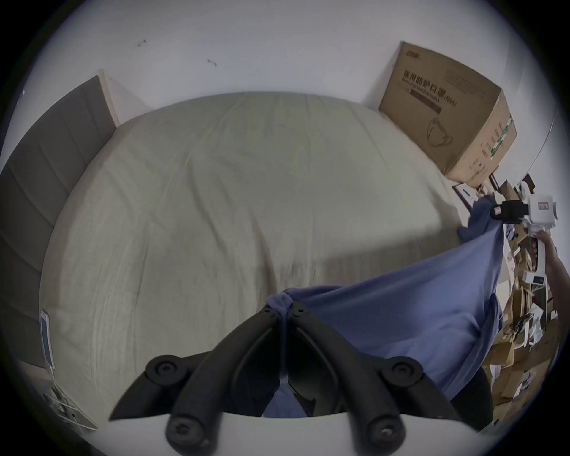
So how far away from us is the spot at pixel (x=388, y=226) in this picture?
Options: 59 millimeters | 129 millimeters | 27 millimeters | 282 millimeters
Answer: 282 millimeters
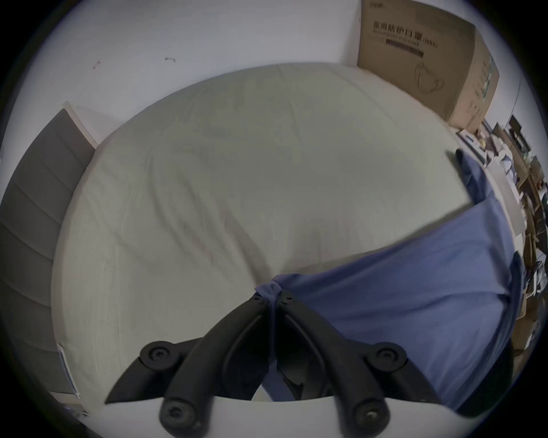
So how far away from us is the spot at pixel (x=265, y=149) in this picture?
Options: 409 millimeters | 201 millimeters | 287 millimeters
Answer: 201 millimeters
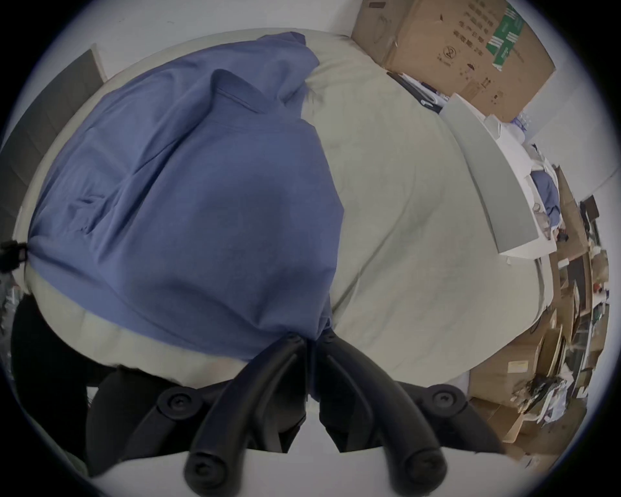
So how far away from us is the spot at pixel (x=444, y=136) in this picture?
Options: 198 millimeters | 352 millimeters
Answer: 198 millimeters
